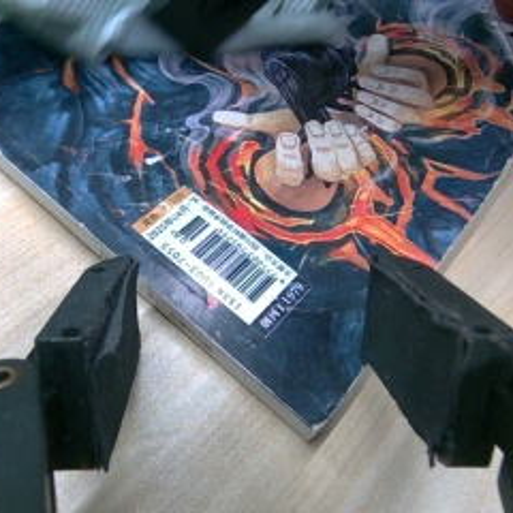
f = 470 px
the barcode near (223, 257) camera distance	12 cm
